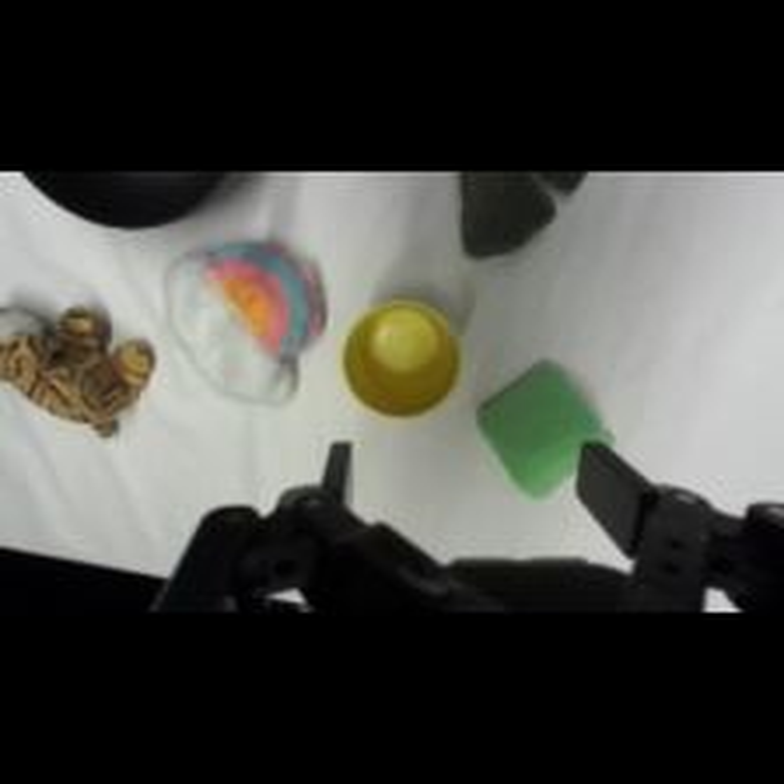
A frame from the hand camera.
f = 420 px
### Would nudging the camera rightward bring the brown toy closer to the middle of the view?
No.

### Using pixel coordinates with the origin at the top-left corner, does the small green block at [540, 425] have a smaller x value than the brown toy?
No.

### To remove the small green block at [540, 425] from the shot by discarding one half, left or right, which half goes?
Right.

